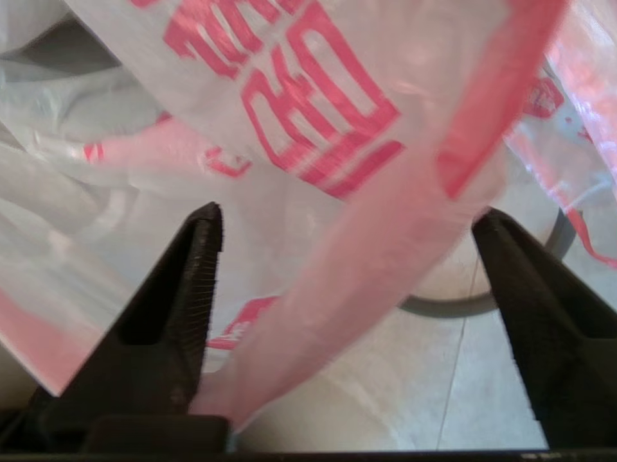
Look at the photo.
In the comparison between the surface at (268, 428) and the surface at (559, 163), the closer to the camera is the surface at (559, 163).
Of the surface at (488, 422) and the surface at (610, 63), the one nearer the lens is the surface at (610, 63).
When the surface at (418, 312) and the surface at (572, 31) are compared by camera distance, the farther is the surface at (418, 312).
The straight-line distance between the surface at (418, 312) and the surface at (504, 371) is 5 in.
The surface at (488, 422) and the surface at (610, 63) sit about 18 in from each other.
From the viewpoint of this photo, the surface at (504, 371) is 20 in away.
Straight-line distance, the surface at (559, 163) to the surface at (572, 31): 4 in.
